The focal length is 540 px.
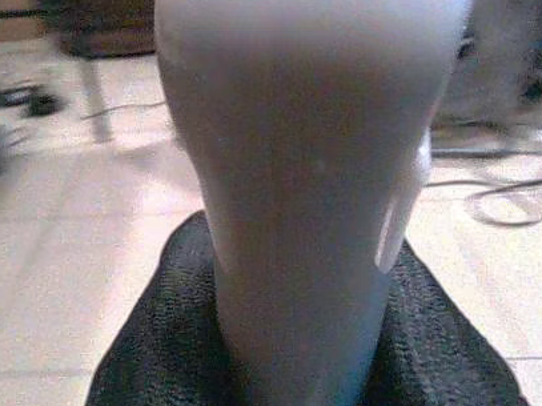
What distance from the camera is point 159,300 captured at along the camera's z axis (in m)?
0.068

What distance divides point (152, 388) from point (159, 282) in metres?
0.016

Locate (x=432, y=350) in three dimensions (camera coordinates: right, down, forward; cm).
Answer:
(1.8, 1.7, 6.3)

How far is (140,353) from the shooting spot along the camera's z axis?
61mm

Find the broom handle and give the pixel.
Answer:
(317, 147)

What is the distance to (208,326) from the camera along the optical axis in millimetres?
64

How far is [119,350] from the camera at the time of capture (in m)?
0.065

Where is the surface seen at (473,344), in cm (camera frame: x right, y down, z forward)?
(2.4, 1.7, 6.7)

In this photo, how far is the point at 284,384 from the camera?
61 millimetres

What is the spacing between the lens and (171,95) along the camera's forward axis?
6.5cm

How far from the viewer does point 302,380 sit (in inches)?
2.39

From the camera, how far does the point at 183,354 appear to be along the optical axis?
0.202 ft
